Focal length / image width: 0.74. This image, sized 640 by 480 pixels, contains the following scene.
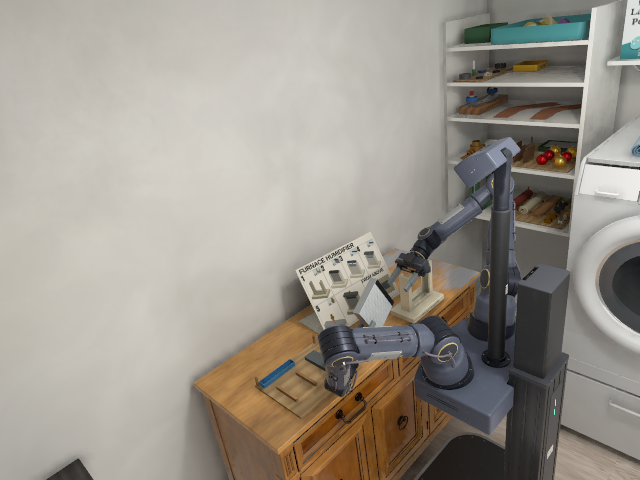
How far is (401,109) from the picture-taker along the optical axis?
229.9cm

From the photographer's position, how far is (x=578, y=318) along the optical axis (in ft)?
6.699

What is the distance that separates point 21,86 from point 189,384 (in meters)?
1.112

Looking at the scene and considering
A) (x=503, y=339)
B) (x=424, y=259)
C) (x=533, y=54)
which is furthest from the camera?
(x=533, y=54)

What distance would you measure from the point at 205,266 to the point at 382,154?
3.413 feet

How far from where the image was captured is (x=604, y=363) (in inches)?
80.29

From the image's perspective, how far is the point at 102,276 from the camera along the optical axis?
143.8 cm

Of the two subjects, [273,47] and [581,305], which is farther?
[581,305]

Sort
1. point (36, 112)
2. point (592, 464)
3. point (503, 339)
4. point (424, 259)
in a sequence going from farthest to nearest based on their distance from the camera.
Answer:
point (592, 464) → point (424, 259) → point (503, 339) → point (36, 112)

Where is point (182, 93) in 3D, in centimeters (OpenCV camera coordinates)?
(-43.0, -45.8, 148.9)

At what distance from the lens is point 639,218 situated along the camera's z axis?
1.685 metres

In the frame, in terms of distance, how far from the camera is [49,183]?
1279mm

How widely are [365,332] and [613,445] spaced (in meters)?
1.656

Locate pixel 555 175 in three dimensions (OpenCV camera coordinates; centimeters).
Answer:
(112.8, -30.9, 228.1)

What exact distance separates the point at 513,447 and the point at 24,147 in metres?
1.683

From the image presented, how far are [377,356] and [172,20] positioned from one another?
3.746ft

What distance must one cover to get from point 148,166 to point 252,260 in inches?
21.84

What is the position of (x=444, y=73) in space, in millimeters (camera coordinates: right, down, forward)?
(647, -865, 2476)

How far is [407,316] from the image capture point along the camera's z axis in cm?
189.0

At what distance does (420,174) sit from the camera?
2541 millimetres

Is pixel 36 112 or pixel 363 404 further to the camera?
pixel 363 404

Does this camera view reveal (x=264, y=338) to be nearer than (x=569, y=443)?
Yes

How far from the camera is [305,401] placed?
1575 mm
